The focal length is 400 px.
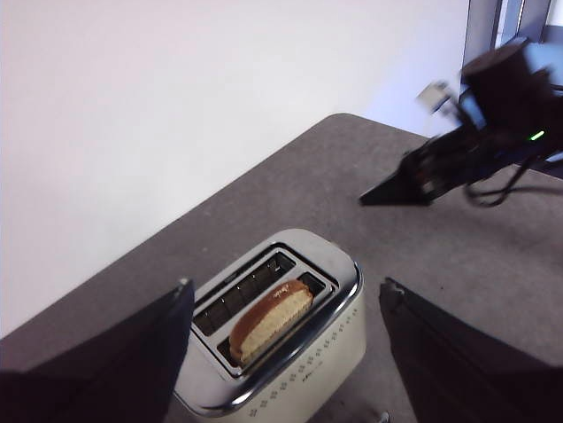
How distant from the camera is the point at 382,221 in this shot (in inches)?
31.24

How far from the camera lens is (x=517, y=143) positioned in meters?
0.368

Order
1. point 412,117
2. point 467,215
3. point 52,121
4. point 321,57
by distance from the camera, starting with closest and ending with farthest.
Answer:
1. point 52,121
2. point 467,215
3. point 321,57
4. point 412,117

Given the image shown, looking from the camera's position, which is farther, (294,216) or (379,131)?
(379,131)

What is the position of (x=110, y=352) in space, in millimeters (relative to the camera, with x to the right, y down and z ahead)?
(-36, 30, 86)

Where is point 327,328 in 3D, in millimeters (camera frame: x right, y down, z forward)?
(51, 129, 443)

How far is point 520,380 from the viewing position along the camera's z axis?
6.6cm

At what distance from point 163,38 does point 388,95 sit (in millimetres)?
803

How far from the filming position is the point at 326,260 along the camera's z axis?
1.660ft

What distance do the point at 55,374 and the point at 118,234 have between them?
79.3 centimetres

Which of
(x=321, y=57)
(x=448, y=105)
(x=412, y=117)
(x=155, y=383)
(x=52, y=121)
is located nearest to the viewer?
(x=155, y=383)

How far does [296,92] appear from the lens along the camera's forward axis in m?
0.993

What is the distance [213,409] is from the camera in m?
0.394

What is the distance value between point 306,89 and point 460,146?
677 mm

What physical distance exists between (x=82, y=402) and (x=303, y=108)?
1.014 metres

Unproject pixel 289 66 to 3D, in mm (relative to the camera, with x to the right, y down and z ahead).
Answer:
(20, -340, 941)

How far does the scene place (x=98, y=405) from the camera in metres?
0.077

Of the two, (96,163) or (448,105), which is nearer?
(448,105)

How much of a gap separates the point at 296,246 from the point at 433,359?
438 millimetres

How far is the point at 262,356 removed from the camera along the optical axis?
0.421 m

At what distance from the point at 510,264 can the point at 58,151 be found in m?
0.766

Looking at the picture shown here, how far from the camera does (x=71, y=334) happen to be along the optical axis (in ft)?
2.340

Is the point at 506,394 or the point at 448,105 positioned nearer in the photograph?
the point at 506,394
